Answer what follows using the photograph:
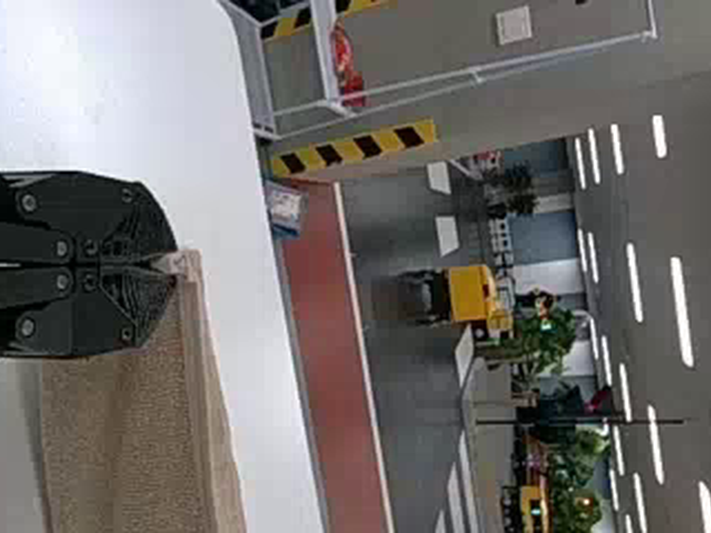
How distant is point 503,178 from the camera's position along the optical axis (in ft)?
43.815

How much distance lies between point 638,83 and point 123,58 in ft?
6.197

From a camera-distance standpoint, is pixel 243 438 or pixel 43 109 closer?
pixel 43 109

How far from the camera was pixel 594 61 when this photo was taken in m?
1.801

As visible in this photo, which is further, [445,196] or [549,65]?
[445,196]

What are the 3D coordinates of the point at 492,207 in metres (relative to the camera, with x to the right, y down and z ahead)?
(3.789, -1.646, 13.572)

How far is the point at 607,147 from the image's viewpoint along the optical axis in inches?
332.20

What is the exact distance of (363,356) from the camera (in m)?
3.224

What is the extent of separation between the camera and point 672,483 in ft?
22.962

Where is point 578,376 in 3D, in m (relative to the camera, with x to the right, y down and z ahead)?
(5.556, 2.746, 12.203)

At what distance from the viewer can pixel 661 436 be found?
732.2 cm

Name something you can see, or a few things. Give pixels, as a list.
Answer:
- towel (125, 445)

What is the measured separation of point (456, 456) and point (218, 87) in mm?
5853

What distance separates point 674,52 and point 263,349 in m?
1.895

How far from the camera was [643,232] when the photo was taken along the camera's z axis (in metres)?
6.908

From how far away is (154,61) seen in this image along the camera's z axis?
43.4 centimetres

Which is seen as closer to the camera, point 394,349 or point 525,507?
point 394,349

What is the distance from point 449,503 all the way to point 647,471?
519.4cm
